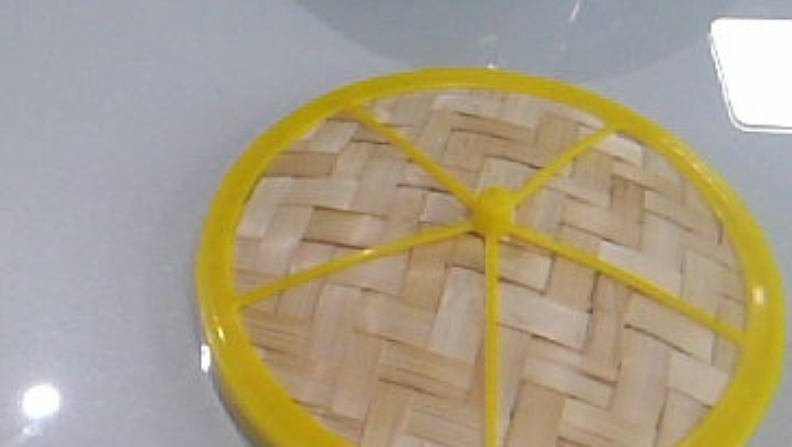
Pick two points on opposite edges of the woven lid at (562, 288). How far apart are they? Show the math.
Actual span ≈ 21.5 cm
Edges: (209, 343), (771, 256)
Span in the image = sqrt((771 - 209)^2 + (343 - 256)^2) = 569 px
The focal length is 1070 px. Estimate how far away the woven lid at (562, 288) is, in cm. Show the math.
Depth = focal length * actual span / span in the image = 1070 * 21.5 / 569 = 40.4 cm
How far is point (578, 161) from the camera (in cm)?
42.6
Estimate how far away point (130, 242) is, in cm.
43.8
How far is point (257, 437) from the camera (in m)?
0.37
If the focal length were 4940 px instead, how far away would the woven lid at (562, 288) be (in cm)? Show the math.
Depth = focal length * actual span / span in the image = 4940 * 21.5 / 569 = 186.7 cm
